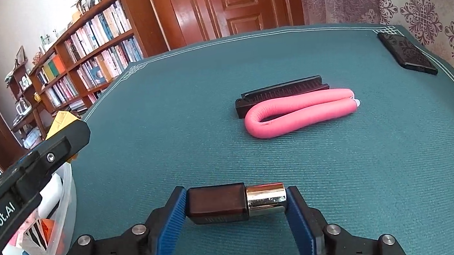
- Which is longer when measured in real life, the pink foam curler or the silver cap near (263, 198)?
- The pink foam curler.
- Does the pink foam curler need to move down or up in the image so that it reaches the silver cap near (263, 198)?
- Down.
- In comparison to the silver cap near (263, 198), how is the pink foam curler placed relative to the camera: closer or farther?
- Farther.
